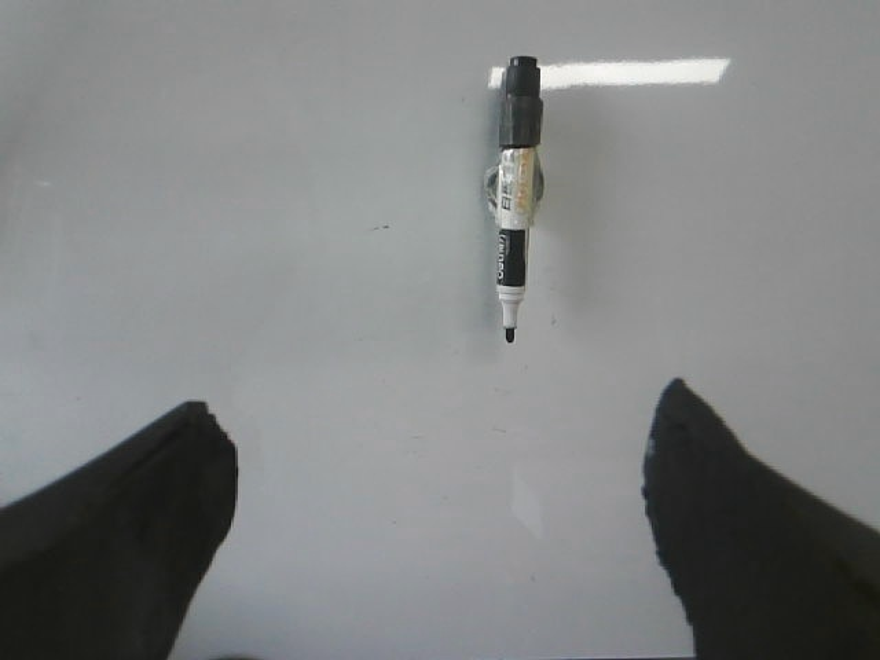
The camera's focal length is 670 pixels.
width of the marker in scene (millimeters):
20
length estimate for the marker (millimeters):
134
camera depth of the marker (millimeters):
317
